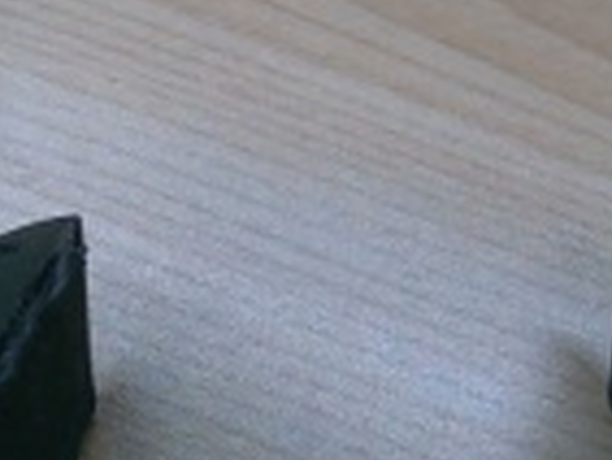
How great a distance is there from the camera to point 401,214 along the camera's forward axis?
4.72 inches

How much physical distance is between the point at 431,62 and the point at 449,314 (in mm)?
38

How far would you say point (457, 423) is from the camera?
10.6cm

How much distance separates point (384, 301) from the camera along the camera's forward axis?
0.373ft

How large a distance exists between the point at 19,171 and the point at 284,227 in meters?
0.035

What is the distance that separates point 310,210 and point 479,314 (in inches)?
0.97

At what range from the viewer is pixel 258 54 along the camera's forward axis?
0.434 ft

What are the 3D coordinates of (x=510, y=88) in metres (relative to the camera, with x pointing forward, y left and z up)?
(0.130, -0.028, 0.019)

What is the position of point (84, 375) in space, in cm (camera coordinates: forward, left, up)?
(9.0, 2.1, -1.4)

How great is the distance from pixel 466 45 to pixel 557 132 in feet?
0.060

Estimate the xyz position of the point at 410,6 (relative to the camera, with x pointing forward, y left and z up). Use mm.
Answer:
(138, -15, 33)

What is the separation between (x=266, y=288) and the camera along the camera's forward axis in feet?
0.374

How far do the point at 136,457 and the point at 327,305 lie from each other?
2.8 cm

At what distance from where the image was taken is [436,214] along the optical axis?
120 millimetres

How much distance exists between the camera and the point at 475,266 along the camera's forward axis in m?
0.116

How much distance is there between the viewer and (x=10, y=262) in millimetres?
79

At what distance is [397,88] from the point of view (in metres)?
0.130

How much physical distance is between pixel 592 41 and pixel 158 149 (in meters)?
0.063
